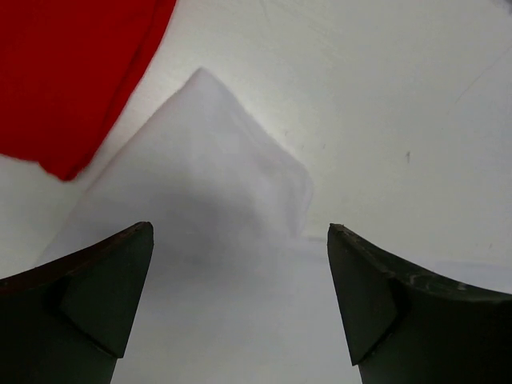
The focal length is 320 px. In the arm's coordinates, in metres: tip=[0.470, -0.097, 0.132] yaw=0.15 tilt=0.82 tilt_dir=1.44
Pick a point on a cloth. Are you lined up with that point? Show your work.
Cloth: pixel (75, 58)
Going straight down, the gripper lands at: (206, 201)
Error right in the image ≈ -0.088 m
Error up in the image ≈ 0.100 m
Image right, in the arm's axes = (cos(yaw), sin(yaw)) = (cos(0.15), sin(0.15)) = (0.989, 0.149)
Image up, in the arm's axes = (-sin(yaw), cos(yaw)) = (-0.149, 0.989)
Move = error right × image right + error up × image up = -0.088 × (0.989, 0.149) + 0.100 × (-0.149, 0.989) = (-0.102, 0.086) m
New position = tip + move = (0.470, -0.097) + (-0.102, 0.086) = (0.368, -0.011) m
Distance to move = √((-0.102)² + 0.086²) = 0.133 m
Lined up (within 0.02 m)? 0.133 ≥ 0.02, so no
